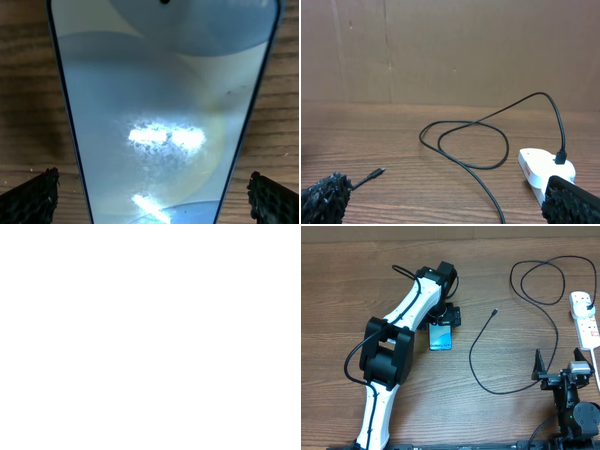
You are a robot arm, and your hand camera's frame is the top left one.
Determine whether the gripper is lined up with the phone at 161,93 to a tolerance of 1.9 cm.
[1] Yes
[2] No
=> [2] No
